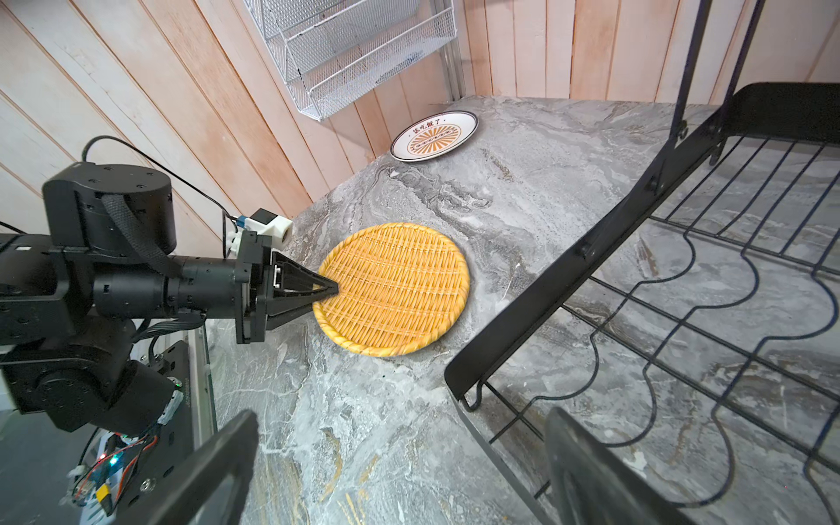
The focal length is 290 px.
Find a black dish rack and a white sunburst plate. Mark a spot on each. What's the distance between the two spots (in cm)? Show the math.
Black dish rack: pixel (736, 206), depth ≈ 27.8 cm
White sunburst plate: pixel (441, 132), depth ≈ 60.8 cm
Offset across the image ≈ 30.5 cm
Depth offset = 60.8 − 27.8 = 33.0 cm
Distance = √(offset across the image² + depth offset²) = √(30.5² + 33.0²) = 44.9 cm
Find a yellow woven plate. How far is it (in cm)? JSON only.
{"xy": [398, 270], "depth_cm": 37.3}
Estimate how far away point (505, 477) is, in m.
0.188
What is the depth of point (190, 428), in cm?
31.4
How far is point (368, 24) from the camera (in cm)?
51.9
